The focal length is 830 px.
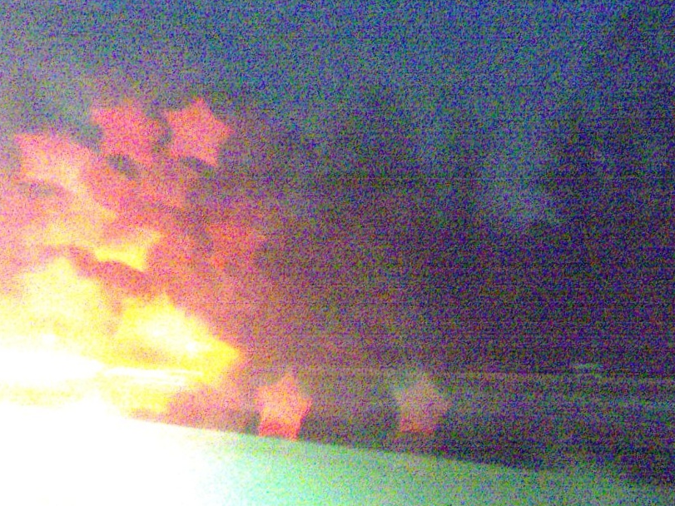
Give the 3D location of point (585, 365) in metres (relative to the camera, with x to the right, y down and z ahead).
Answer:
(12.38, 5.46, 39.94)

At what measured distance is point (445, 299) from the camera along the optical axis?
166 ft

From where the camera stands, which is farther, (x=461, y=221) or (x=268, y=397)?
(x=461, y=221)

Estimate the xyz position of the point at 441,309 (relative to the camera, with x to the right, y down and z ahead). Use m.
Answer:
(6.56, 3.42, 51.34)

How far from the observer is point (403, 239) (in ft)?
236

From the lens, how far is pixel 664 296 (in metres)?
39.3

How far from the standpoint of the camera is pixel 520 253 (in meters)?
45.2

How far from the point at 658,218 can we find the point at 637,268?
2.62 m

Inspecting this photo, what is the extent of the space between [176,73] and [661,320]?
139 feet

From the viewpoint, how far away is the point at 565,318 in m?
44.3

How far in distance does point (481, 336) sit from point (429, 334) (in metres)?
3.46

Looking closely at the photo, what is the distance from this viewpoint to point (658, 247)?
39.5 m

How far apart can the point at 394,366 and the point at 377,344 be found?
3152 mm

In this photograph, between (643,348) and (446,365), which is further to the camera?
(446,365)

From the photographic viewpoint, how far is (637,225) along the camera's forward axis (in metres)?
43.6

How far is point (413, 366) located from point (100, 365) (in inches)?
1205

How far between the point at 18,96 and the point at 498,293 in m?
43.4

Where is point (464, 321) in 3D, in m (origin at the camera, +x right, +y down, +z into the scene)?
(7.57, 3.95, 48.55)

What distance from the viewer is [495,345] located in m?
45.8

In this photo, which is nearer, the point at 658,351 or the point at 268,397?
the point at 268,397

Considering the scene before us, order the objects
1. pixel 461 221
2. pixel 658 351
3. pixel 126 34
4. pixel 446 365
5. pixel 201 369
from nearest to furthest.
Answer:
pixel 126 34 → pixel 201 369 → pixel 658 351 → pixel 446 365 → pixel 461 221

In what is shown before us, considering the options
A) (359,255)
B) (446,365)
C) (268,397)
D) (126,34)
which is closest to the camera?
(126,34)

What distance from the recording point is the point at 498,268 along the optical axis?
146ft
